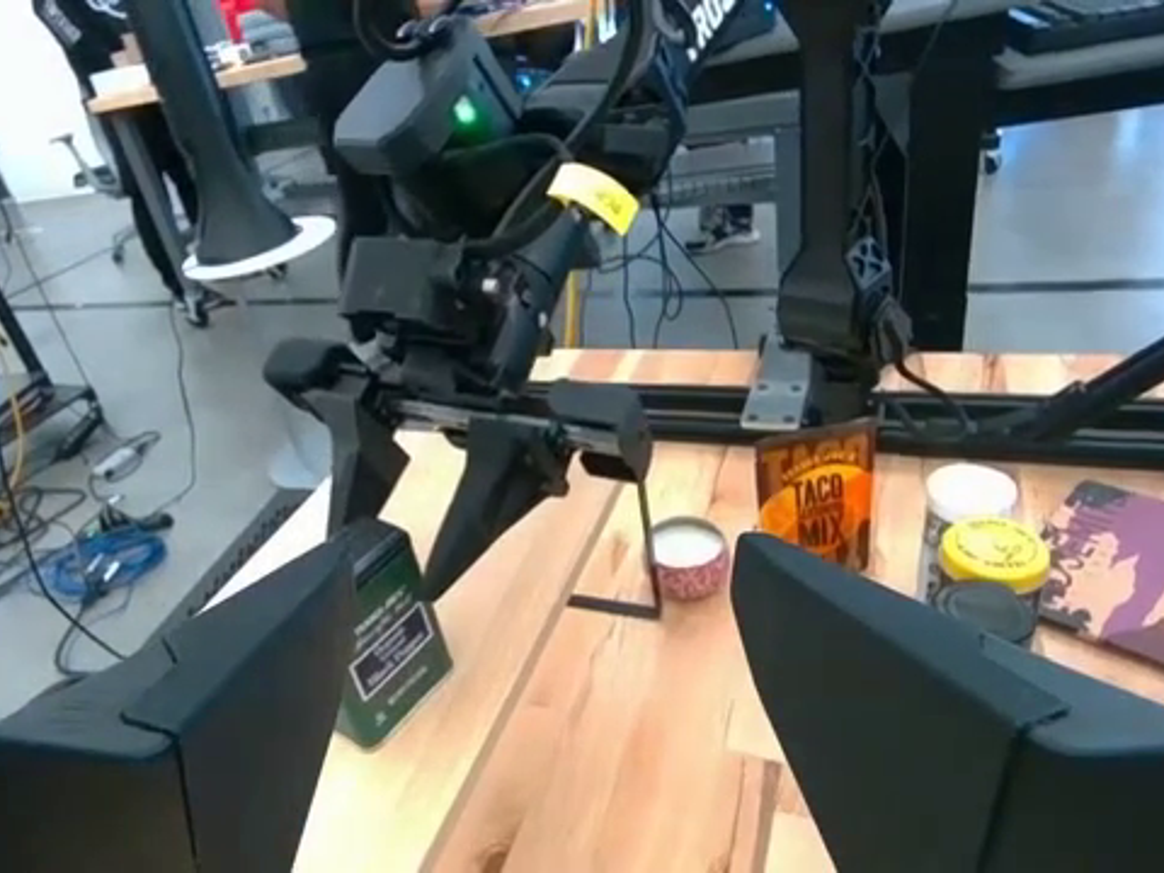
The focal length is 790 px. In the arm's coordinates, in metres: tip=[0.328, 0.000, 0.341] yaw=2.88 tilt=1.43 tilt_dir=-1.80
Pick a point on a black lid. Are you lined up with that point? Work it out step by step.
Black lid: pixel (983, 605)
Spot straight below the gripper: below the image
Error right in the image ≈ 0.200 m
Error up in the image ≈ 0.215 m
Image right, in the arm's axes = (cos(yaw), sin(yaw)) = (cos(2.88), sin(2.88)) = (-0.966, 0.259)
Image up, in the arm's axes = (-sin(yaw), cos(yaw)) = (-0.259, -0.966)
Move = error right * image right + error up * image up = 0.200 * (-0.966, 0.259) + 0.215 * (-0.259, -0.966) = (-0.249, -0.156) m
New position = tip + move = (0.328, 0.000) + (-0.249, -0.156) = (0.079, -0.156) m
Length of the move = sqrt((-0.249)^2 + (-0.156)^2) = 0.294 m
Lined up (within 0.02 m)? 0.294 >= 0.02, so no
